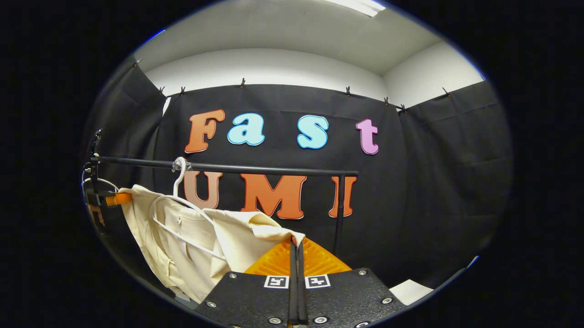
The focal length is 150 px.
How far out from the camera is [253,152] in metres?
0.899

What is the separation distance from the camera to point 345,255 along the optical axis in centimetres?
79.9

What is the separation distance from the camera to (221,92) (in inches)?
37.00

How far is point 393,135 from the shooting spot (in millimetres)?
1012

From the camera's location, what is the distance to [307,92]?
1034mm

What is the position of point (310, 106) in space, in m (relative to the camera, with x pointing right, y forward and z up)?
(0.133, 1.004, 0.517)

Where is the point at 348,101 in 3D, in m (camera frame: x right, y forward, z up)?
(0.469, 1.059, 0.638)

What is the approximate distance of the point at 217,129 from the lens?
90.0cm

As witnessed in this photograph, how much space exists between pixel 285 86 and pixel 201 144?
0.824 metres

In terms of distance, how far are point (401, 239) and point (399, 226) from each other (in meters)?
0.159

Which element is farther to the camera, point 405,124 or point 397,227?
point 405,124

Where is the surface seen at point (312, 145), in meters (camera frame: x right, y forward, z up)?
(0.128, 0.939, 0.163)

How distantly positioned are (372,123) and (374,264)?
132.5cm

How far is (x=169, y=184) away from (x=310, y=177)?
100.5cm

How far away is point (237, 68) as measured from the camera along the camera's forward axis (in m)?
1.017

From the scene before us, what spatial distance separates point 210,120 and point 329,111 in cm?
90.5

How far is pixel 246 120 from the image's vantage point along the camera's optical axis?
945mm

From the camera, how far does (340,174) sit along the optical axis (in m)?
0.410

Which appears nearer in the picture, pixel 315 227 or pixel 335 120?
pixel 315 227

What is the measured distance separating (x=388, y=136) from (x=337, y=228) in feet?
3.361

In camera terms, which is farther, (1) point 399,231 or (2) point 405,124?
(2) point 405,124
